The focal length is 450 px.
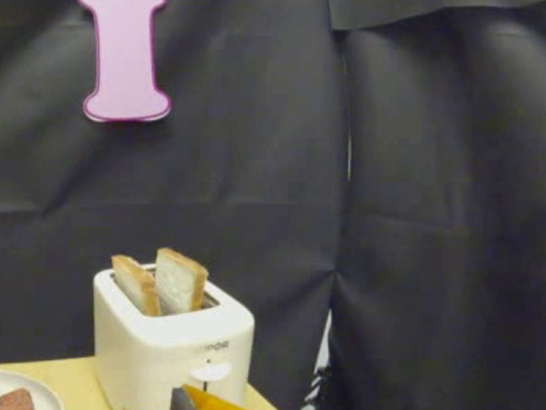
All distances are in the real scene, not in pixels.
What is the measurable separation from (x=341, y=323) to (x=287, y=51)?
0.680m

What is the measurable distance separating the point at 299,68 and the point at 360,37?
170mm

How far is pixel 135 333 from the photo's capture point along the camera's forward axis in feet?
1.178

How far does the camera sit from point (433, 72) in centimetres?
81.5

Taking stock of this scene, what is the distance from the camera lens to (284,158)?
922 millimetres

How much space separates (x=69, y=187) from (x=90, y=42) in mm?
302

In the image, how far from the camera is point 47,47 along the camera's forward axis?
0.654 m

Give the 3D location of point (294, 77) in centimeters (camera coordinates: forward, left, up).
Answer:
(93.2, -6.4, 30.0)

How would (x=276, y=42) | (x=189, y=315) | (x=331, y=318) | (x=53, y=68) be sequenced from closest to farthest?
(x=189, y=315), (x=53, y=68), (x=276, y=42), (x=331, y=318)

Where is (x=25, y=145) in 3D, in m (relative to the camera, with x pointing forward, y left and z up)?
(0.649, 0.403, 0.118)

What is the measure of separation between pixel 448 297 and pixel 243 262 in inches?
17.07

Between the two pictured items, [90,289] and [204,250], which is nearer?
[90,289]

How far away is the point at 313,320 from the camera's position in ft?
3.325

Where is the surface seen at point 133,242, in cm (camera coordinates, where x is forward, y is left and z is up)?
(77.4, 25.2, -7.7)

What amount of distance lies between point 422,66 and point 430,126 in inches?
5.20

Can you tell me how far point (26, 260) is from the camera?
669 mm

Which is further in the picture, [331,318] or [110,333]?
[331,318]

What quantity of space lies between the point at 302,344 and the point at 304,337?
0.79 inches

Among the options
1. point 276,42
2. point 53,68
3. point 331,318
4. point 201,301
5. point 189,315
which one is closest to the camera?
point 189,315

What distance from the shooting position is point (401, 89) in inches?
34.42

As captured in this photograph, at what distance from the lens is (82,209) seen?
716 millimetres

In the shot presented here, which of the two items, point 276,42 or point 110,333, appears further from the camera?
point 276,42

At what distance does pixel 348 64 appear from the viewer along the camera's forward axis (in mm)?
978
